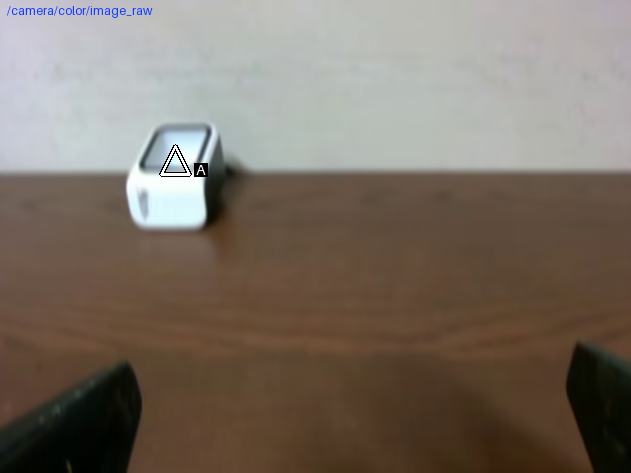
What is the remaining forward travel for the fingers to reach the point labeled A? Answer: 39.1 cm
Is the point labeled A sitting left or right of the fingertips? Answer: left
